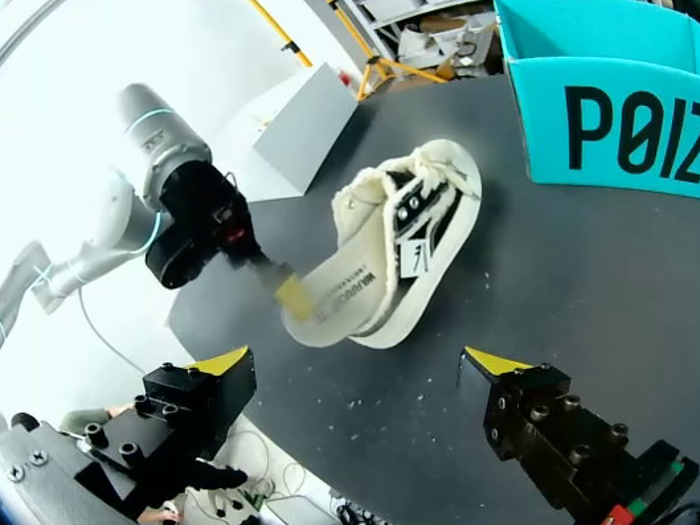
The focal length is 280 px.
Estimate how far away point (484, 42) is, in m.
1.175
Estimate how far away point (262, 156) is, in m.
0.438
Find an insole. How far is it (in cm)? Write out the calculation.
Location: (347, 286)
Edges: (327, 261), (374, 311)
Size in the image = sqrt((374 - 327)^2 + (311 - 261)^2) = 69 px
Physical size ≈ 6.3 cm
Distance = focal length * physical size / size in the image = 280 * 6.3 / 69 = 25.6 cm
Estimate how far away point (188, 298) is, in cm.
61.3
